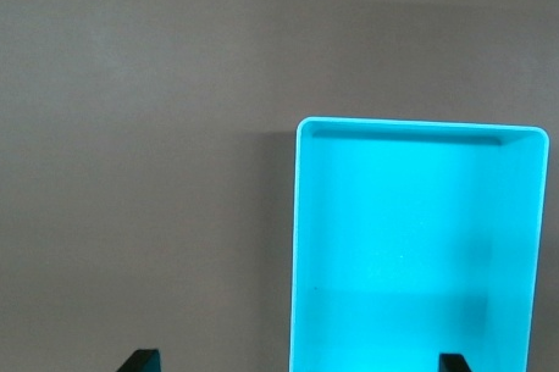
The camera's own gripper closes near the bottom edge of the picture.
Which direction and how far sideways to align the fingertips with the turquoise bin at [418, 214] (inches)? The left-right offset of the turquoise bin at [418, 214] with respect to the end effector is 4.4 inches to the right.
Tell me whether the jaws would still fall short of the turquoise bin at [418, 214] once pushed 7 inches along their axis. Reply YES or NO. YES.
